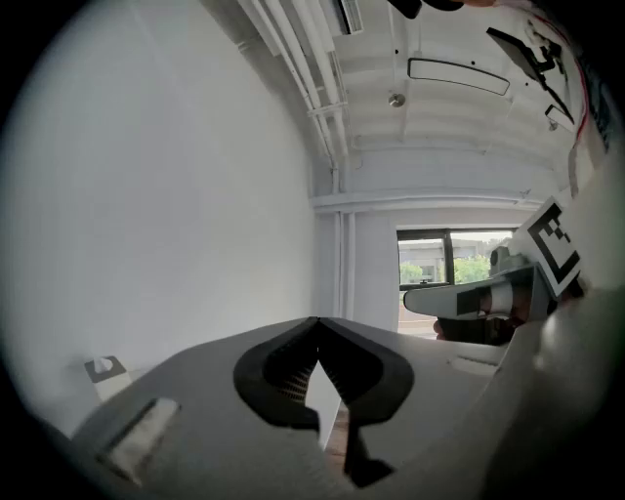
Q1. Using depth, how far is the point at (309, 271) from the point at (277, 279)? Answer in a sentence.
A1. The point at (309, 271) and the point at (277, 279) sit about 0.64 m from each other.

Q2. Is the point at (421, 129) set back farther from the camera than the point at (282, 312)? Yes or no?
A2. yes

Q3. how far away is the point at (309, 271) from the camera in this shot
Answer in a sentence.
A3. Seen from the camera, the point at (309, 271) lies at a depth of 1.69 m.

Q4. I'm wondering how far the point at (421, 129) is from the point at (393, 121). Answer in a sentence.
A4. The segment joining the point at (393, 121) and the point at (421, 129) has a length of 0.53 m.

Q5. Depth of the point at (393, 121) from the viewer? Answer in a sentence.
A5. In camera coordinates, the point at (393, 121) has a depth of 1.65 m.

